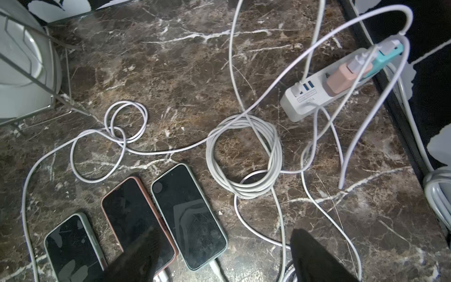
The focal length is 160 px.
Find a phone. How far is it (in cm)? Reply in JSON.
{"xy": [196, 230], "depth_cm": 25.2}
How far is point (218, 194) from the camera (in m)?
0.271
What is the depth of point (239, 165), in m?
0.278
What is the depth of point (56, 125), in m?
0.322
